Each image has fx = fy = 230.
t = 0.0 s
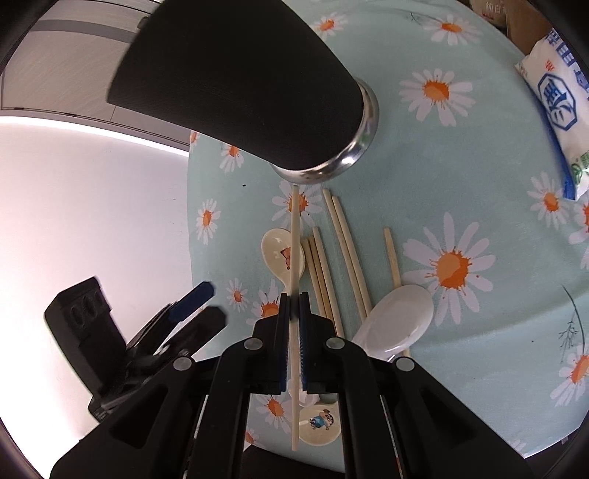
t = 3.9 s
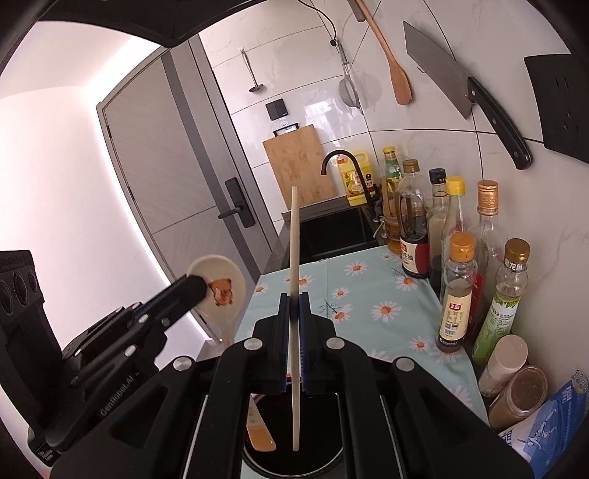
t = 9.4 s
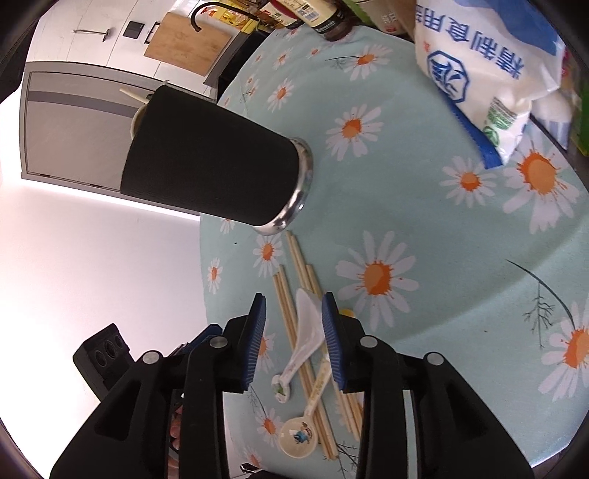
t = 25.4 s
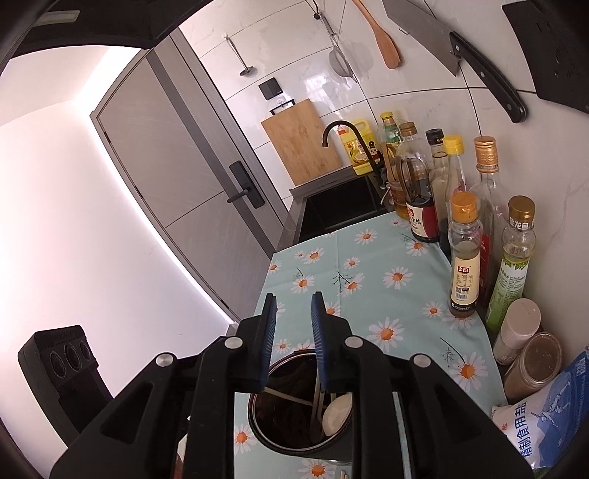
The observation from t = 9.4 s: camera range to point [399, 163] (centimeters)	14.4
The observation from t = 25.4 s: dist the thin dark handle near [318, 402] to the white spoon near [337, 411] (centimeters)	7.8
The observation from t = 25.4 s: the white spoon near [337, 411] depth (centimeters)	13.6
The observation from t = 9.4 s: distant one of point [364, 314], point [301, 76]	point [301, 76]
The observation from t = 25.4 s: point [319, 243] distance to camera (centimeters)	67.1
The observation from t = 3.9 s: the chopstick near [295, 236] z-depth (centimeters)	13.1
